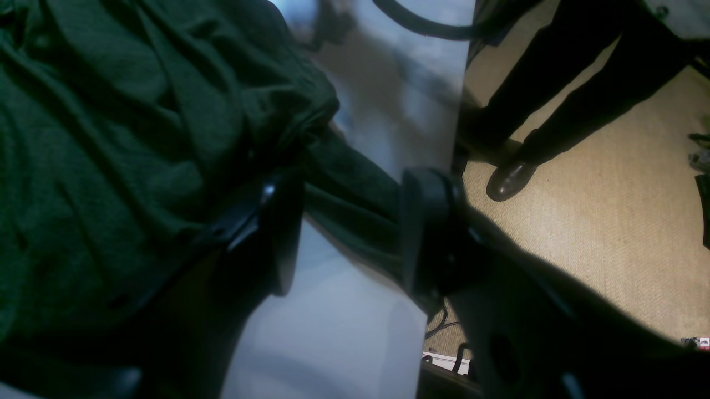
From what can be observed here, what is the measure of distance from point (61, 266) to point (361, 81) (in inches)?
8.60

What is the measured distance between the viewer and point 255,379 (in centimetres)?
16.2

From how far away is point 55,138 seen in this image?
0.594 feet

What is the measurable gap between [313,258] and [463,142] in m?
1.139

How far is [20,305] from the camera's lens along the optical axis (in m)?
0.151

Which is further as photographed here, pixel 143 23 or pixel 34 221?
pixel 143 23

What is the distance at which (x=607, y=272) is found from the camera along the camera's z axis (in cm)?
111.0

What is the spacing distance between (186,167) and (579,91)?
992 mm

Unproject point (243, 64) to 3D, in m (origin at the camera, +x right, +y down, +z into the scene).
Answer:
(-0.081, -0.095, 0.207)

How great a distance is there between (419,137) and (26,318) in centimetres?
25.3

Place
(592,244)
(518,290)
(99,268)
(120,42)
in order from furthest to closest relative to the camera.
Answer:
(592,244) > (120,42) > (99,268) > (518,290)

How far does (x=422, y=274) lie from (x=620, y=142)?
1.719m

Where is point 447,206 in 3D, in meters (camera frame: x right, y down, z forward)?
(0.023, 0.001, 0.081)

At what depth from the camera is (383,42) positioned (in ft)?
0.816

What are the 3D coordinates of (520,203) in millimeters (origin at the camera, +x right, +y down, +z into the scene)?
(612, 4, 1156)

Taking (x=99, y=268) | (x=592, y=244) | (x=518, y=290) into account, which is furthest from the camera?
(x=592, y=244)

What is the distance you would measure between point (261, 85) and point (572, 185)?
4.515ft

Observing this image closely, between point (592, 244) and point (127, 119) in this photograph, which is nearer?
point (127, 119)

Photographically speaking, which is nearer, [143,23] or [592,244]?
[143,23]

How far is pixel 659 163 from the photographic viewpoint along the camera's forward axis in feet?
4.366

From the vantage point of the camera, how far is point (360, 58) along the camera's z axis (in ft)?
0.787

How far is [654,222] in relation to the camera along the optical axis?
121.8cm

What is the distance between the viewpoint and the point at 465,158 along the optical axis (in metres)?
1.186
